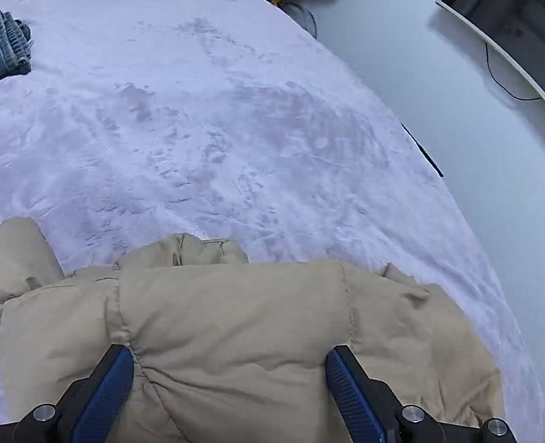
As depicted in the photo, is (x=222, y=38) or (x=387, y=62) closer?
(x=222, y=38)

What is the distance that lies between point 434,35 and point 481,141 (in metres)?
0.52

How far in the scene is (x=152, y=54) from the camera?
18.98 inches

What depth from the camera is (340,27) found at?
1.51 m

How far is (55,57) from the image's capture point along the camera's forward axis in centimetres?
39.0

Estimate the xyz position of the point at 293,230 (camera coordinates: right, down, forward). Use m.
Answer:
(0.024, 0.011, 0.363)

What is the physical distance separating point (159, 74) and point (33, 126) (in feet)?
0.71

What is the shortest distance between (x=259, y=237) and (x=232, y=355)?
225mm

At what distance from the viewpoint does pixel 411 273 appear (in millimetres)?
401

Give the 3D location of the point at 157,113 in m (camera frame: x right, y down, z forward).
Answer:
(-0.146, -0.147, 0.382)

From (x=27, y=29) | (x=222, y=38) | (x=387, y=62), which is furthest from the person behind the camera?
(x=387, y=62)

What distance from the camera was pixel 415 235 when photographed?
1.484ft

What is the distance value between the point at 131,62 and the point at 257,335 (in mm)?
503

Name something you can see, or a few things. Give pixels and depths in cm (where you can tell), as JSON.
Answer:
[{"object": "lavender blanket", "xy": [175, 95], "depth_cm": 41.9}, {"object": "beige puffer jacket", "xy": [226, 326], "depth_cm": 12.0}, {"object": "wall TV", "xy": [534, 39]}]

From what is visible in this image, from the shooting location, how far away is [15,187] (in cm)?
24.8

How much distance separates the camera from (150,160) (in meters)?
0.33

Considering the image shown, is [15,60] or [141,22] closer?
[15,60]

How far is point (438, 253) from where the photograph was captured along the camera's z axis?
0.45m
